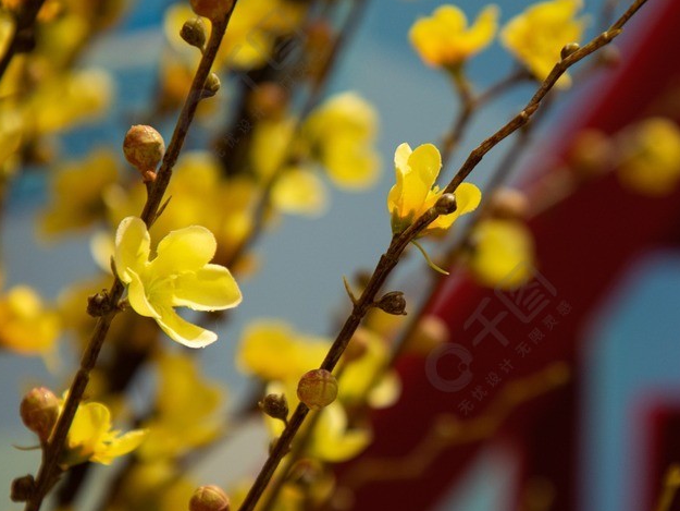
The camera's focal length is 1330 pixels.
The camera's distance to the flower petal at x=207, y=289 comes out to 25.6 cm.
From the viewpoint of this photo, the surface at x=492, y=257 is 37.3 cm away.
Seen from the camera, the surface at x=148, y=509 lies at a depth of 37.7 cm.
